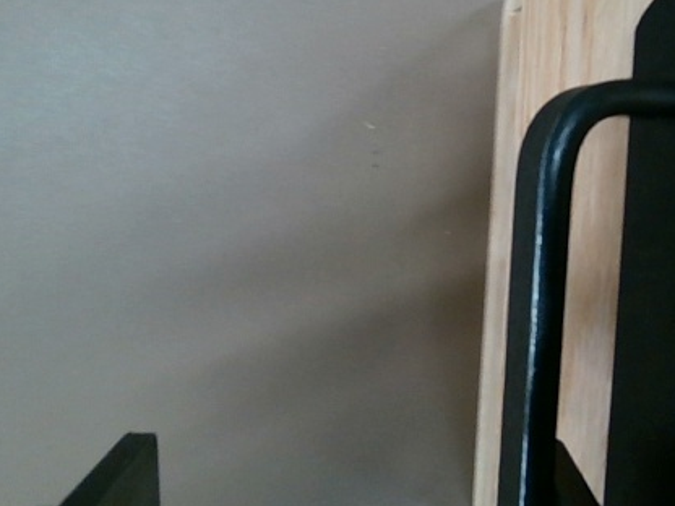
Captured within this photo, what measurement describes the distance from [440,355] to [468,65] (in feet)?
0.583

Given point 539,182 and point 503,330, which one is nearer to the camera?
point 539,182

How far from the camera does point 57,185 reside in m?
0.339

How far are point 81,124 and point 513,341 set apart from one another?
281mm

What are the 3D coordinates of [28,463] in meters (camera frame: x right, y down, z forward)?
(-0.169, 0.115, 0.365)

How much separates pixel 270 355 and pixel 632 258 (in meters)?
0.260

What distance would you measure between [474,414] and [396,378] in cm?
6.0

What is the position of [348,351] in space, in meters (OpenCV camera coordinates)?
(0.007, 0.058, 0.382)

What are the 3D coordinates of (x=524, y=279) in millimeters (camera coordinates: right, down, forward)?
(37, 5, 123)

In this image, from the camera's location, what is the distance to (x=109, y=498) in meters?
0.128

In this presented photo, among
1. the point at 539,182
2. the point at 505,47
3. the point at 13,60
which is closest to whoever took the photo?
the point at 539,182

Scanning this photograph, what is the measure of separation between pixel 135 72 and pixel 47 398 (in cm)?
18.3

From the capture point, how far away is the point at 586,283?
0.546ft

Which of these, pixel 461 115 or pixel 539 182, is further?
pixel 461 115

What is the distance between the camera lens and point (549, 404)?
4.79 inches

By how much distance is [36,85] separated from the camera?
1.075 feet

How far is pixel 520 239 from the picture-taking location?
125 millimetres

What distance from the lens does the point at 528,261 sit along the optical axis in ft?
0.401

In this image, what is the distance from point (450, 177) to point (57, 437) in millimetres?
265

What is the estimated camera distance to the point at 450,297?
38.7cm

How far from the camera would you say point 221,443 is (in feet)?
1.251

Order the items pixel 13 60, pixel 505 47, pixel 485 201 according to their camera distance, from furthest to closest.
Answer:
pixel 485 201
pixel 505 47
pixel 13 60

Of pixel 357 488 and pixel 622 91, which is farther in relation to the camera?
pixel 357 488
